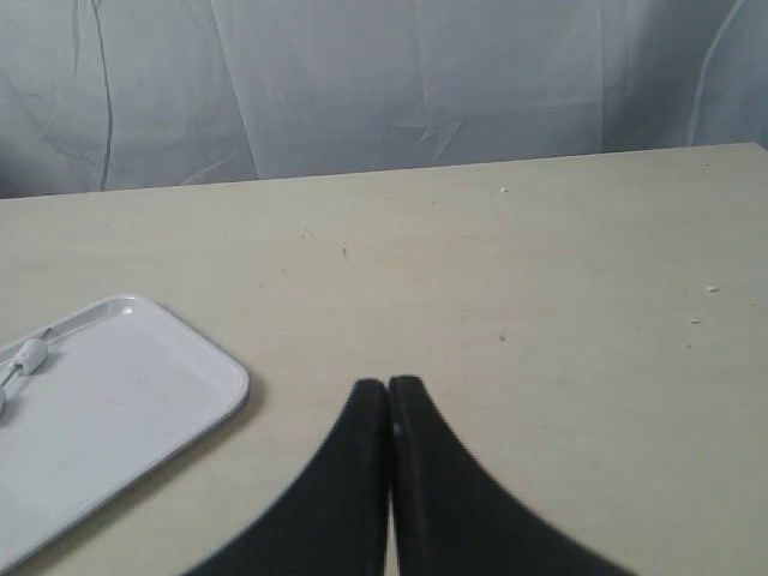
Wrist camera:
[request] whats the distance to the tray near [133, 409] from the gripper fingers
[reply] 0.315 m
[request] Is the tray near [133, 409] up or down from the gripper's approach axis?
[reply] down
